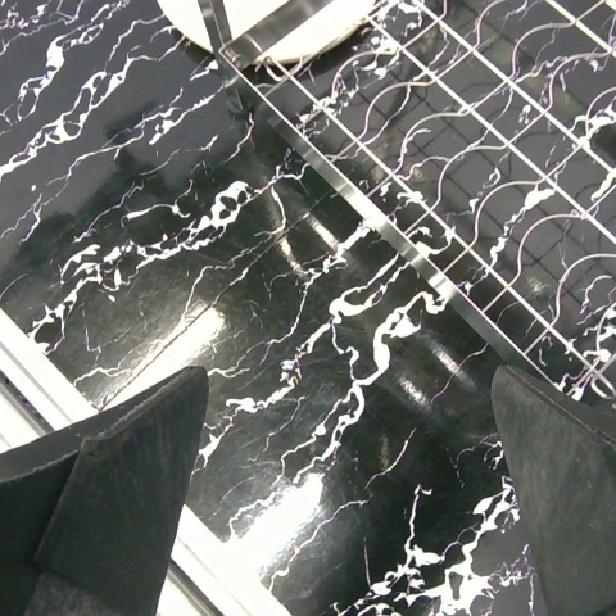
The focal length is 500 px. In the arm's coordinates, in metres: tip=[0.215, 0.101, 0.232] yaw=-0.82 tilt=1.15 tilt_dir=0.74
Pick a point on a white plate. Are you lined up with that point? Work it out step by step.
White plate: at (333, 25)
Spot straight below the gripper: (347, 426)
Gap right in the picture ≈ -0.013 m
Gap up in the picture ≈ 0.346 m
Picture right, in the arm's axes = (cos(yaw), sin(yaw)) = (cos(-0.82), sin(-0.82)) = (0.682, -0.731)
Picture up, in the arm's axes = (-sin(yaw), cos(yaw)) = (0.731, 0.682)
Move = gap right × picture right + gap up × picture up = -0.013 × (0.682, -0.731) + 0.346 × (0.731, 0.682) = (0.244, 0.245) m
Target = tip + move = (0.215, 0.101) + (0.244, 0.245) = (0.459, 0.346) m
Length of the move = √(0.244² + 0.245²) = 0.346 m
Lined up (within 0.02 m)? 0.346 ≥ 0.02, so no
